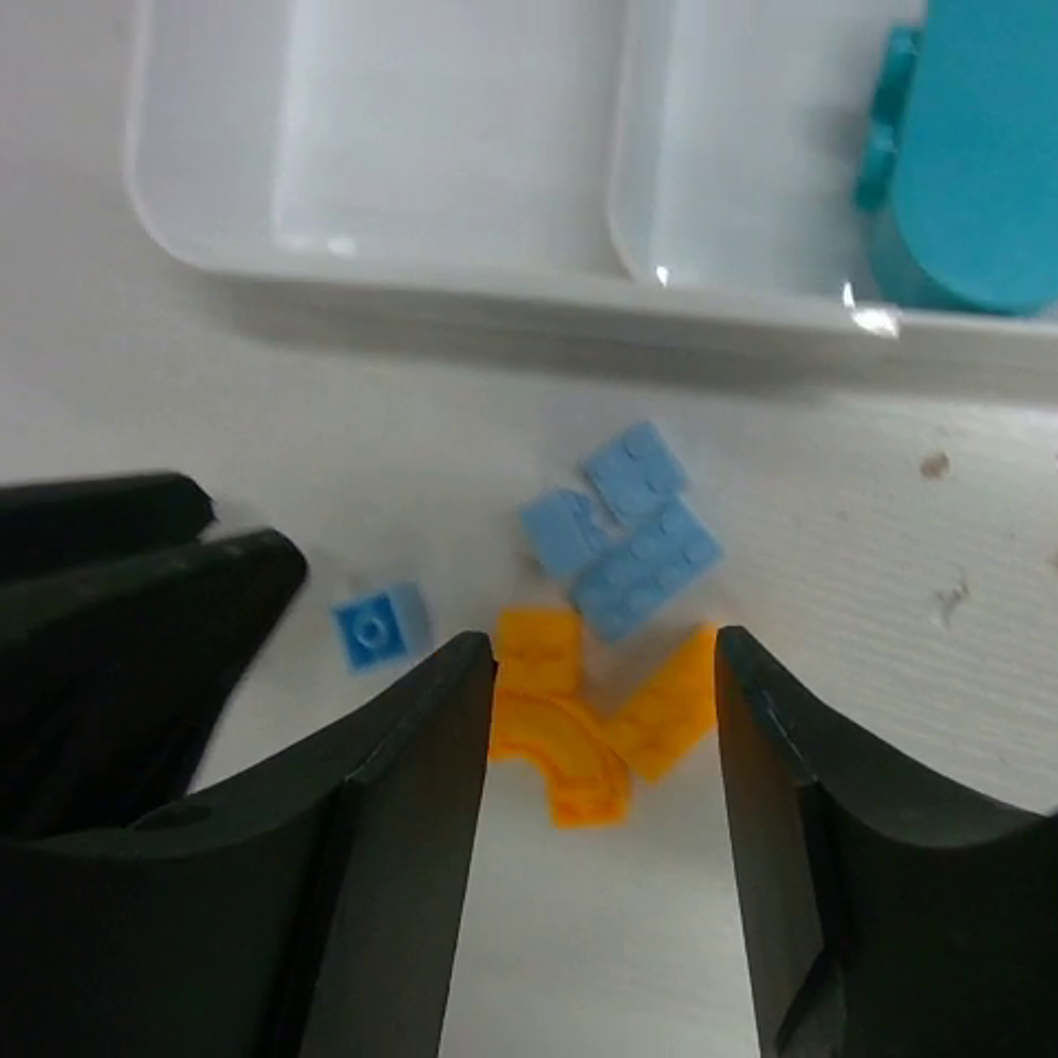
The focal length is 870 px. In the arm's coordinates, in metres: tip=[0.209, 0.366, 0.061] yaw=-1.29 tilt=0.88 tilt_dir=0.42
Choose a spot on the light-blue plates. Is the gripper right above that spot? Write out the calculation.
Light-blue plates: pixel (629, 541)
Where the gripper would land: (634, 626)
Offset right in the picture ~ 0.000 m
Offset up in the picture ~ 0.018 m
Picture right, in the arm's axes = (cos(yaw), sin(yaw)) = (cos(-1.29), sin(-1.29)) = (0.277, -0.961)
Picture up, in the arm's axes = (-sin(yaw), cos(yaw)) = (0.961, 0.277)
Move = offset right * picture right + offset up * picture up = 0.000 * (0.277, -0.961) + 0.018 * (0.961, 0.277) = (0.017, 0.005) m
New position = tip + move = (0.209, 0.366) + (0.017, 0.005) = (0.226, 0.371) m
Distance to move = sqrt(0.017**2 + 0.005**2) = 0.018 m
Lined up (within 0.02 m)? 0.018 < 0.02, so yes
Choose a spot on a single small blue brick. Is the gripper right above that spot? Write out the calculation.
Single small blue brick: pixel (375, 629)
Where the gripper would land: (634, 626)
Offset right in the picture ~ -0.054 m
Offset up in the picture ~ 0.000 m
Picture right, in the arm's axes = (cos(yaw), sin(yaw)) = (cos(-1.29), sin(-1.29)) = (0.277, -0.961)
Picture up, in the arm's axes = (-sin(yaw), cos(yaw)) = (0.961, 0.277)
Move = offset right * picture right + offset up * picture up = -0.054 * (0.277, -0.961) + 0.000 * (0.961, 0.277) = (-0.015, 0.052) m
New position = tip + move = (0.209, 0.366) + (-0.015, 0.052) = (0.194, 0.418) m
Distance to move = sqrt((-0.015)**2 + 0.052**2) = 0.054 m
Lined up (within 0.02 m)? 0.054 >= 0.02, so no
